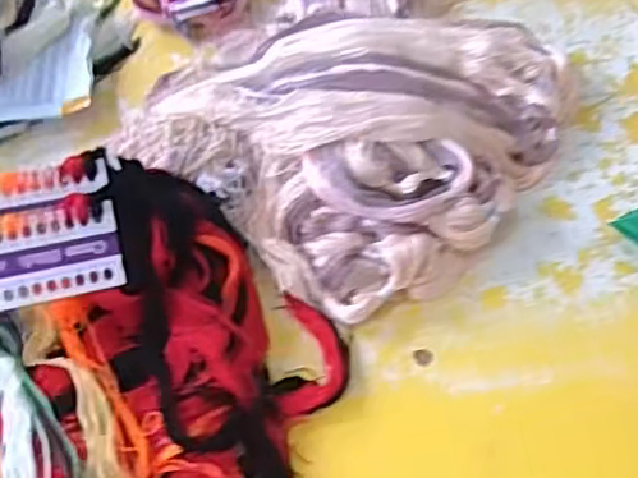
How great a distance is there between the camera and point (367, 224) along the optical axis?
810 mm

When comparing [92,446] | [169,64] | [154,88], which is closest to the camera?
[92,446]

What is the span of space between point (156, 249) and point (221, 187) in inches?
5.12

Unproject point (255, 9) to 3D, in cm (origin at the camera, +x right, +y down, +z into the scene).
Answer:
(-9.8, -35.1, 114.7)

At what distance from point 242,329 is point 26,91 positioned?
1.753ft

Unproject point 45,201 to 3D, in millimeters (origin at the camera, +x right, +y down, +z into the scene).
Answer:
(-269, -38, 764)

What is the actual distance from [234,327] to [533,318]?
302mm

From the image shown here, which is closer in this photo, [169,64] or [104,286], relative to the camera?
[104,286]

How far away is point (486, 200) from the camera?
2.631 feet

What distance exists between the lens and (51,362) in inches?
29.08

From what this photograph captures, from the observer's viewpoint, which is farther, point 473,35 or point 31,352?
point 473,35

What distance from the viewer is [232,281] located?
0.801m

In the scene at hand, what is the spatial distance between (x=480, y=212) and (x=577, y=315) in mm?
143

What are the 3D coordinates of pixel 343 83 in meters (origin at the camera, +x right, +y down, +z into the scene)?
(0.028, -0.179, 0.866)

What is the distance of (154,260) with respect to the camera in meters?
0.765

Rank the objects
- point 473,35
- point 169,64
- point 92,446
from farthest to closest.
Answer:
point 169,64, point 473,35, point 92,446

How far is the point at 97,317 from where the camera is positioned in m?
0.791

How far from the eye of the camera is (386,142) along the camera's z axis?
0.826m

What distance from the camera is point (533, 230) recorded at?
833 mm

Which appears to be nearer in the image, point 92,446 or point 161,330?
point 92,446

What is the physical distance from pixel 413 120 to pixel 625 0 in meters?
0.432

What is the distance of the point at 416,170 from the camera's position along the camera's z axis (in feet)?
2.690

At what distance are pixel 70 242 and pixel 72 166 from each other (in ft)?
0.247
